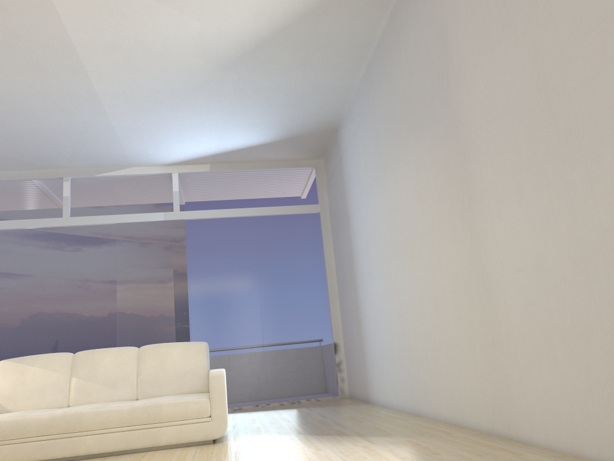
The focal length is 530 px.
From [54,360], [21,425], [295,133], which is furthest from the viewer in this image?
[295,133]

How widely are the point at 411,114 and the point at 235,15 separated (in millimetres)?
1784

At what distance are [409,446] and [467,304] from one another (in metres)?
1.02

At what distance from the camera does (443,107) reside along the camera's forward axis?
385cm

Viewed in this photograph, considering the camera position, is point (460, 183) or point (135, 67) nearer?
point (460, 183)

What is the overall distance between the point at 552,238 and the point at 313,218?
5573 mm

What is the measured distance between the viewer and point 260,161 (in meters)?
8.14

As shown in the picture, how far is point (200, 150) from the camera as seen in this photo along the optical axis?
7.52 m

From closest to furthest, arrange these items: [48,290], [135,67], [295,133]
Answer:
[135,67], [295,133], [48,290]

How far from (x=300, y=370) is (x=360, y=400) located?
3.51 ft

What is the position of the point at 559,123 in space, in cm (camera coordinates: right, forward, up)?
(122, 257, 52)

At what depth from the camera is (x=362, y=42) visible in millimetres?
5299

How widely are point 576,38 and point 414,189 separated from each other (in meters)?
2.19

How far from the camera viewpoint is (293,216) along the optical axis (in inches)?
318

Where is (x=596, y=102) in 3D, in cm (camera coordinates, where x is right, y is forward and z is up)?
(126, 231, 55)

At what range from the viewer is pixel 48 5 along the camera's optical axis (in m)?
4.35

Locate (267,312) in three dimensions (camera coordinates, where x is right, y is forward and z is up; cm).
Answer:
(-58, 767, -118)

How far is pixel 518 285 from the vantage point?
3.00 metres

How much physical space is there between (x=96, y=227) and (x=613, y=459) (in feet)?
43.5

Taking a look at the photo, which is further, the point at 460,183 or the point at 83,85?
the point at 83,85

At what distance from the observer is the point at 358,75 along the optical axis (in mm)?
5931

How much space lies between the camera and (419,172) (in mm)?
4386

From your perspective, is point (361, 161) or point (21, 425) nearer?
point (21, 425)
